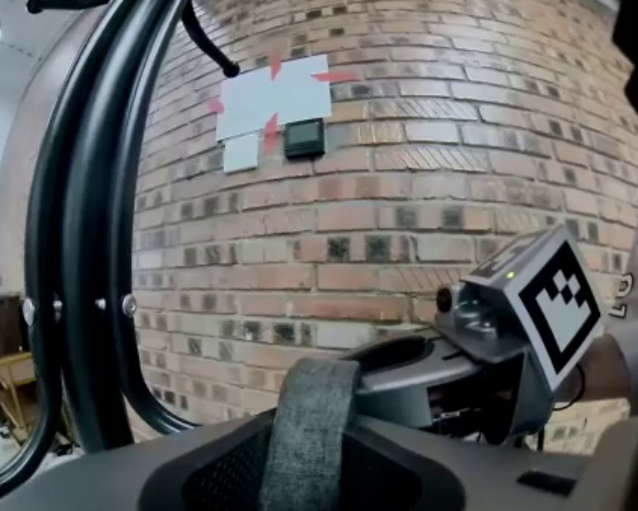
**Question:** How far off is the grey strap from whoever took this picture? Round it.
**Answer:** 0.07 m

**Question:** Say the depth of the spot at (472,218). Round it.
**Answer:** 0.41 m

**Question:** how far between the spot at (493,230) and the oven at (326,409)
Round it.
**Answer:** not in frame

